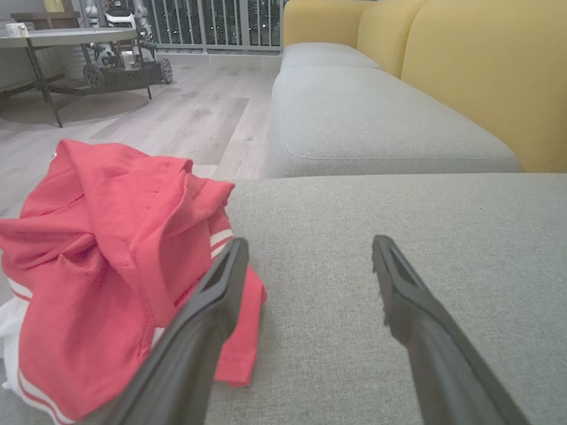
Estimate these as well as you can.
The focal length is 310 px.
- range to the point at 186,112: 2.072 meters.
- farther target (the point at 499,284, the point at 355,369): The point at 499,284.
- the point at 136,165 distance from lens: 0.263 meters.
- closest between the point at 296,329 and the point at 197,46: The point at 296,329.
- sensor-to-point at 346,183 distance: 0.448 meters.
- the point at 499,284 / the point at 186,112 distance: 2.105 meters.
